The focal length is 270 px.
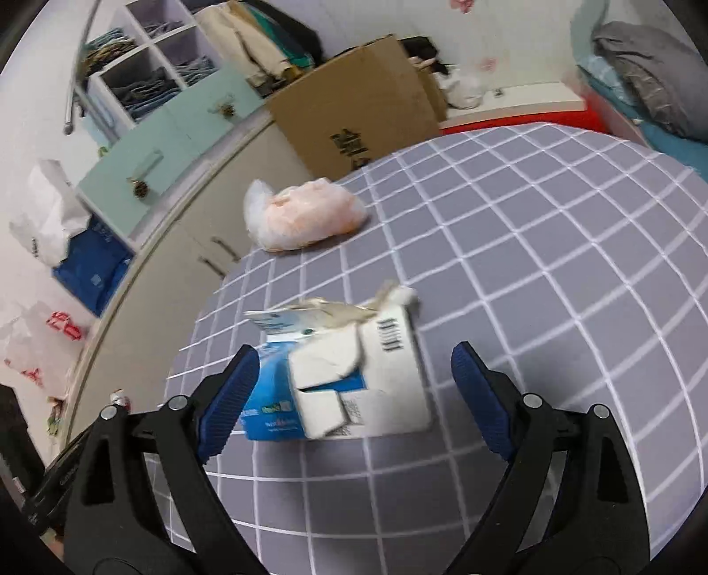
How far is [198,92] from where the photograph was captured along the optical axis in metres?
0.680

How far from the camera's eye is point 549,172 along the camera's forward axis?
15.5cm

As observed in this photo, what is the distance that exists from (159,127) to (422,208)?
0.868 metres

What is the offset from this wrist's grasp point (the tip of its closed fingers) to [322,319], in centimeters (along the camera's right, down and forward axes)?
(-1.8, -1.2, 1.2)

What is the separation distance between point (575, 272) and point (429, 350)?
0.090 metres

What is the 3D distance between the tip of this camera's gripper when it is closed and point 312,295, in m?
0.079

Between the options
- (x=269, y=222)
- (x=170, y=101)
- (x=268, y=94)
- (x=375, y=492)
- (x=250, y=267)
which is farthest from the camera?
(x=268, y=94)

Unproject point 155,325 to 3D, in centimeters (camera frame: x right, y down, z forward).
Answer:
(-51.1, 13.5, 55.3)

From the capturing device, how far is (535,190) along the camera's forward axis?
153 millimetres

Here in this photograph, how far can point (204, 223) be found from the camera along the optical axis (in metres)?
0.678

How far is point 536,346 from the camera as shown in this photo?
101 millimetres

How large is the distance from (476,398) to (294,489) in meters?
0.107

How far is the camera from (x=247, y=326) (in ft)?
0.710

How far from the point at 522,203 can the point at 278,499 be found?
23.5 centimetres

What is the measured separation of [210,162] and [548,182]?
933 millimetres

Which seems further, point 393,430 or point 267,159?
point 267,159

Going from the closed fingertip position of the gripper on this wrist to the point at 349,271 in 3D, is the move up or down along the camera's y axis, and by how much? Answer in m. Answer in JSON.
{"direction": "up", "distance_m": 0.037}

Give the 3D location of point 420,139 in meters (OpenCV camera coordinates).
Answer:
(0.203, -0.411, 0.759)

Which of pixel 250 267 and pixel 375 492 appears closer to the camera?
pixel 375 492

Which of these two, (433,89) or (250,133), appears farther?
(433,89)

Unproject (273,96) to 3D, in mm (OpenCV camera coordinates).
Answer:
(-276, -594, 752)

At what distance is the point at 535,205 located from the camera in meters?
0.147

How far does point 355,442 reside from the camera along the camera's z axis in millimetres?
115

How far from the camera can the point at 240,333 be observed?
0.703 ft

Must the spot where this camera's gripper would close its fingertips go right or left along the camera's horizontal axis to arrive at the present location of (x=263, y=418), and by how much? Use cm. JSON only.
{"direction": "left", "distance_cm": 4.9}

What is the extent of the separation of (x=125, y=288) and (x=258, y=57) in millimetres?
946

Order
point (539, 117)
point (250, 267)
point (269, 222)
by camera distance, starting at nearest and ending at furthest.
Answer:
point (269, 222)
point (250, 267)
point (539, 117)
